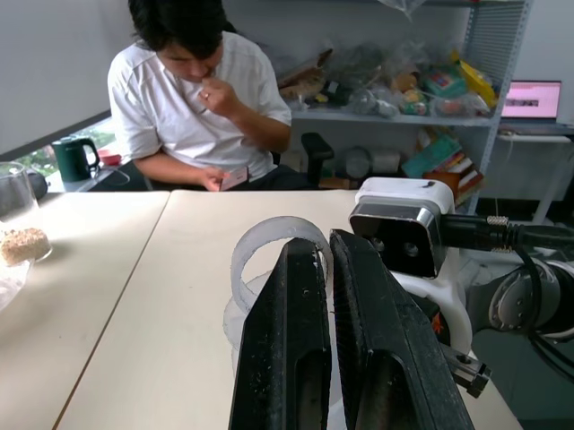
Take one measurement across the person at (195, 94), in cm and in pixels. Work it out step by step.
Physical span ≈ 47.1 cm
Endpoints: (110, 97), (278, 93)
Apparent span = sqrt((278 - 110)^2 + (97 - 93)^2) = 168 px
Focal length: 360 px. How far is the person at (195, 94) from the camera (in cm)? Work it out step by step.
Distance = focal length * physical span / apparent span = 360 * 47.1 / 168 = 100.9 cm
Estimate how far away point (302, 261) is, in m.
0.080
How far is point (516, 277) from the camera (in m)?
0.248
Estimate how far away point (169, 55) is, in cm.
80.7
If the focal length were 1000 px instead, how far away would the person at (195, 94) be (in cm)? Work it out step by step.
Distance = focal length * physical span / apparent span = 1000 * 47.1 / 168 = 280.4 cm
